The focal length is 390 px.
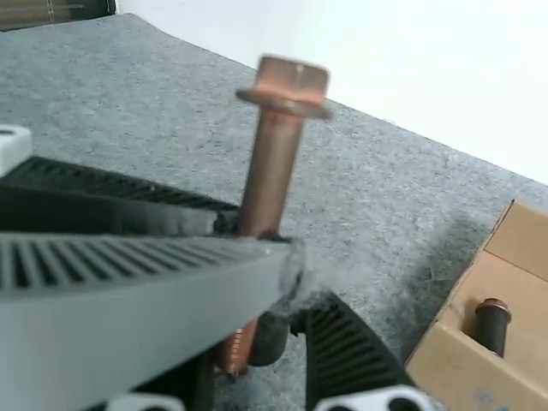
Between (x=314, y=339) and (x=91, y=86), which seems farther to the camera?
(x=91, y=86)

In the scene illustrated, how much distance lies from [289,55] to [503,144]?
0.943 ft

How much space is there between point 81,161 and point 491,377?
1.114 feet

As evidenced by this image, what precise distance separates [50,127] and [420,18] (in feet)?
1.30

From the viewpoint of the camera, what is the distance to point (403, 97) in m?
0.46

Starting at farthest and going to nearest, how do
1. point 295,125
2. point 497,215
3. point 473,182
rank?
point 473,182
point 497,215
point 295,125

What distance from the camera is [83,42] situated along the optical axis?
0.57 metres

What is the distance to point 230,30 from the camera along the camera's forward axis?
1.844 ft

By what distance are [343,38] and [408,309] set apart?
34.6cm

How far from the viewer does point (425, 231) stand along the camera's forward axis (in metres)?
0.32

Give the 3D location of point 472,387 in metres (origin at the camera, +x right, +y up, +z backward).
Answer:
(0.092, -0.088, -0.188)

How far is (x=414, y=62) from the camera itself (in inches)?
17.12

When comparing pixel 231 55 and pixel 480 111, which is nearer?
pixel 480 111

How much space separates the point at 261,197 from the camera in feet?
0.29

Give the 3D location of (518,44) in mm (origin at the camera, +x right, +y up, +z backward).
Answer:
(227, 157, -373)

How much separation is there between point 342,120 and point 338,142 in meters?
0.06

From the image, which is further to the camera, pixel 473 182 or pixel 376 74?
pixel 376 74

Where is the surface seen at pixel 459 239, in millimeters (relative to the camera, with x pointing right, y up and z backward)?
(146, -28, -321)

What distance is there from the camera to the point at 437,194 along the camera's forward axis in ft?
1.22

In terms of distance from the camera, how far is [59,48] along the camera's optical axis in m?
0.55

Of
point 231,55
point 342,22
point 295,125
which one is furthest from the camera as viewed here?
point 231,55

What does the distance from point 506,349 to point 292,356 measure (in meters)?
0.13

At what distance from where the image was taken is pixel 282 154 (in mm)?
85
